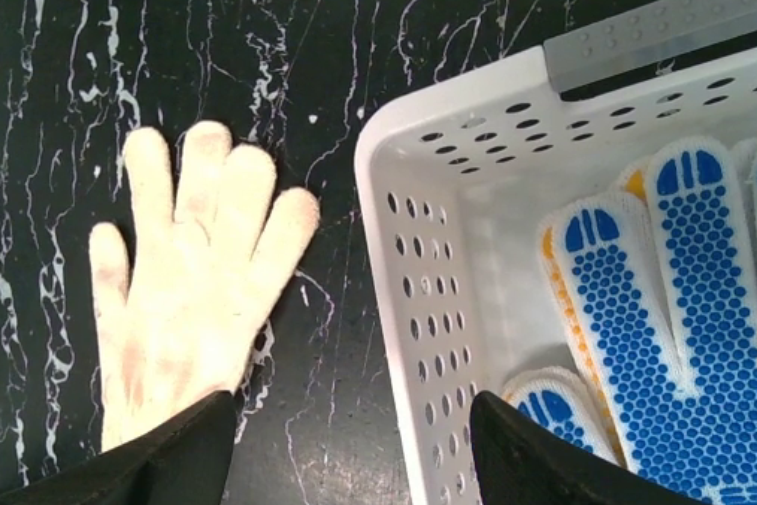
Suppose the blue-dotted glove at pixel (711, 354) gets nudged to the left in the picture; would it end up more centred?
=> Yes.
If the gripper pulled the blue-dotted glove at pixel (711, 354) sideways toward itself, which way would the blue-dotted glove at pixel (711, 354) slide, left or right, from the camera's view?
=> Left.
